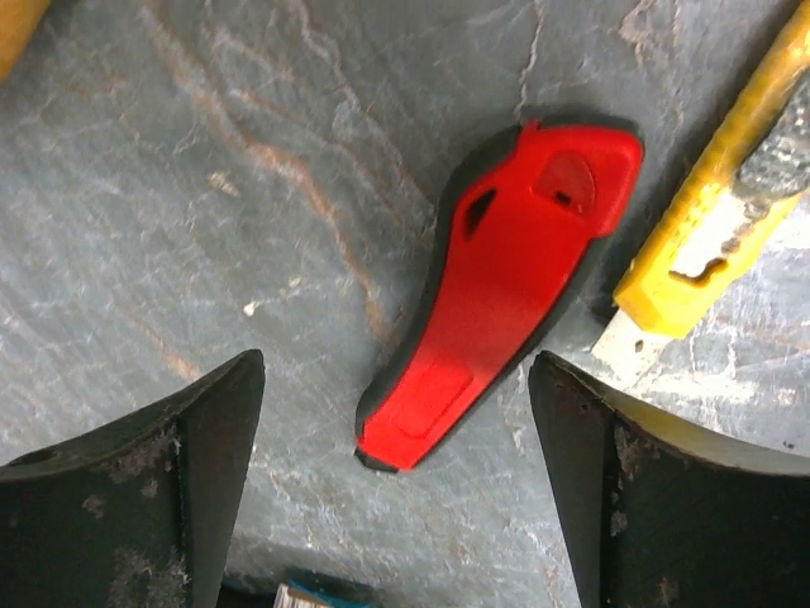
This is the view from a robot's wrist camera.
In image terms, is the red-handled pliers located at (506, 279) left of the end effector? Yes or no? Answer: no
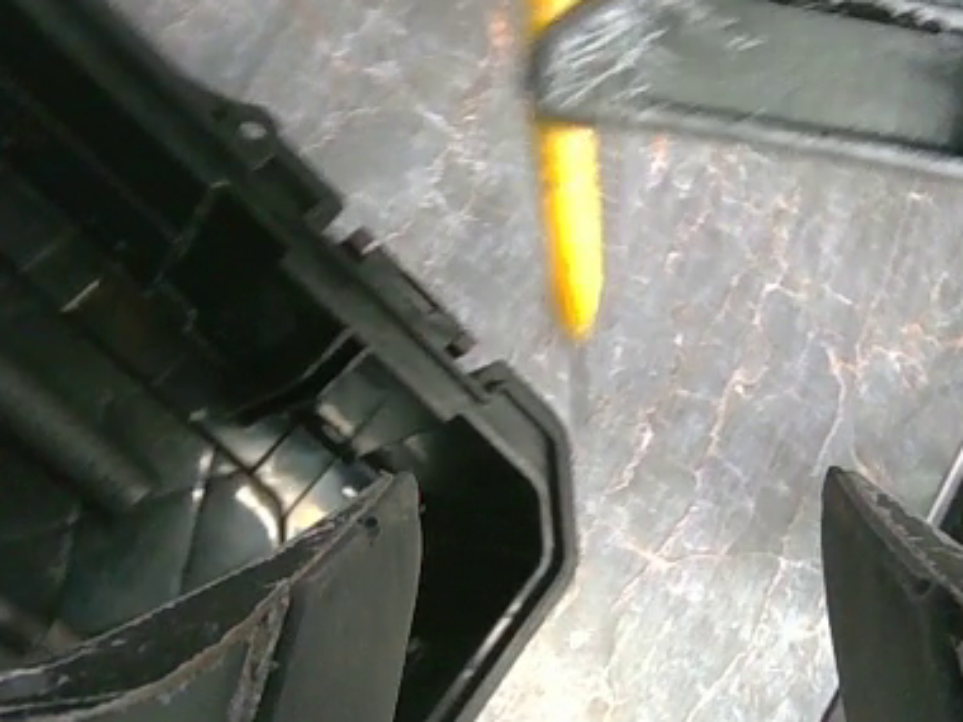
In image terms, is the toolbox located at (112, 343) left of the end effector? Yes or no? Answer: yes
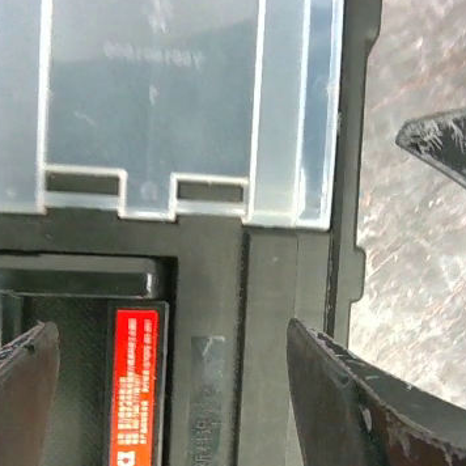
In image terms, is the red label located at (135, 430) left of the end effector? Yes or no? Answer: yes
